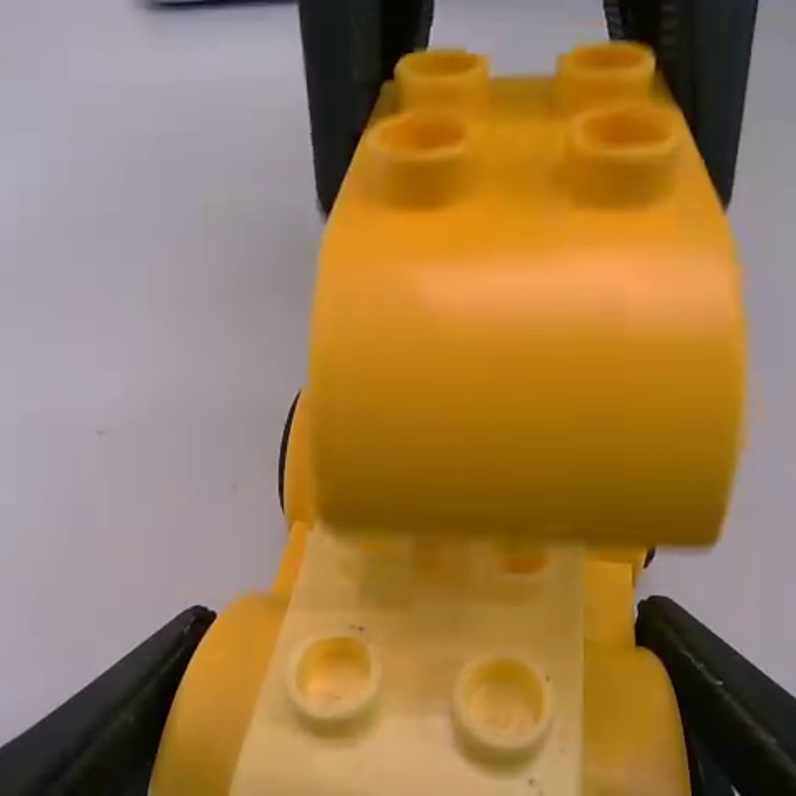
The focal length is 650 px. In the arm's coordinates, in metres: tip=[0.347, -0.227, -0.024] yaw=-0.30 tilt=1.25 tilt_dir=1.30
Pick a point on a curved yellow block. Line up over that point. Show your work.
Curved yellow block: pixel (529, 382)
Going straight down, the gripper lands at: (430, 639)
Offset right in the picture ≈ 0.013 m
Offset up in the picture ≈ -0.005 m, after correcting for the viewing angle (in raw pixels, the point is above the landing spot)
Picture right, in the arm's axes = (cos(yaw), sin(yaw)) = (cos(-0.30), sin(-0.30)) = (0.955, -0.296)
Picture up, in the arm's axes = (-sin(yaw), cos(yaw)) = (0.296, 0.955)
Move = offset right * picture right + offset up * picture up = 0.013 * (0.955, -0.296) + (-0.005) * (0.296, 0.955) = (0.011, -0.009) m
Goal = tip + move = (0.347, -0.227) + (0.011, -0.009) = (0.358, -0.236) m
Distance to move = sqrt(0.011^2 + (-0.009)^2) = 0.014 m
Lined up before the move (within 0.02 m)? 0.014 < 0.02, so yes
